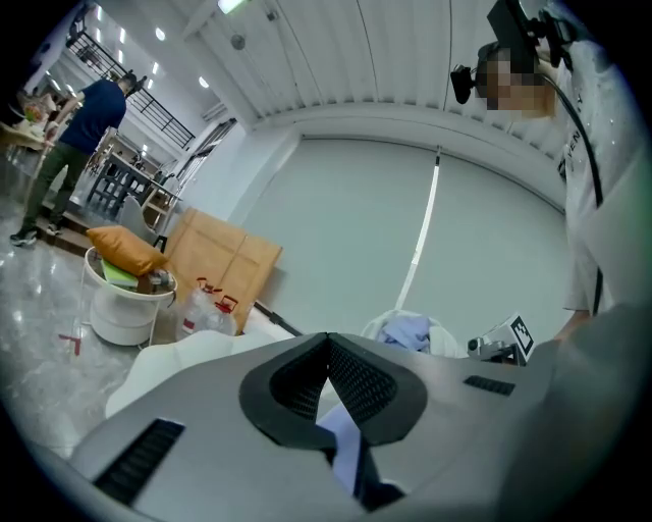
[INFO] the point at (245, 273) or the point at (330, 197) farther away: The point at (330, 197)
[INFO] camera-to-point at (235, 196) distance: 1.63 m
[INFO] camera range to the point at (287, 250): 1.42 m
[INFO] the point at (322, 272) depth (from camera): 1.26 m
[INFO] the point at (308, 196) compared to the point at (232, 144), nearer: The point at (308, 196)
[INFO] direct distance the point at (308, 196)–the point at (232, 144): 2.38 m
